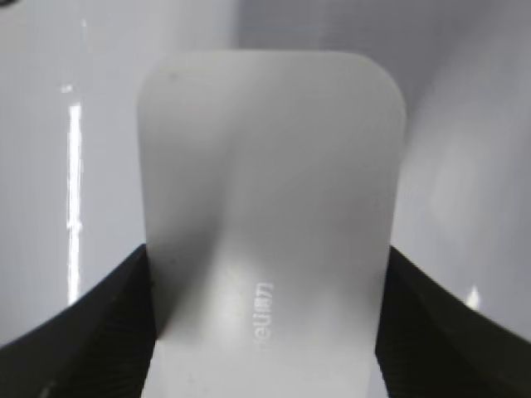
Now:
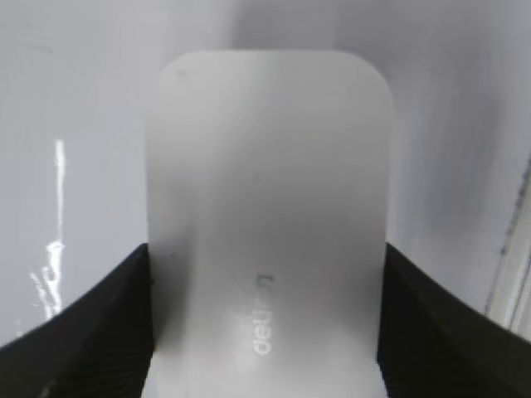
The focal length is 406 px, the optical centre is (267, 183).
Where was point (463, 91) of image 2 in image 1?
out of view
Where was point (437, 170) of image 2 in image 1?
out of view
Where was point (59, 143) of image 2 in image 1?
out of view
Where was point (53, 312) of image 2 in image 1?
[155, 5]
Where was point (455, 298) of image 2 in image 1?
on the gripper
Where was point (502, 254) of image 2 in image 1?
out of view
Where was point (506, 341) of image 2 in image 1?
on the gripper
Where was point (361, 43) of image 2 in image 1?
out of view
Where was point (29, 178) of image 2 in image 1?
out of view
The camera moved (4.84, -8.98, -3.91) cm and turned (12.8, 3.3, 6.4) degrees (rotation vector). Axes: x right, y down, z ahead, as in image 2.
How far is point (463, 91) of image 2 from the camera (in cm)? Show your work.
Same point in image 1: out of view, so can't triangulate
Estimated depth ≈ 16.9 cm
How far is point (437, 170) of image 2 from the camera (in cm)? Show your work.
Same point in image 1: out of view, so can't triangulate
Estimated depth ≈ 17.4 cm
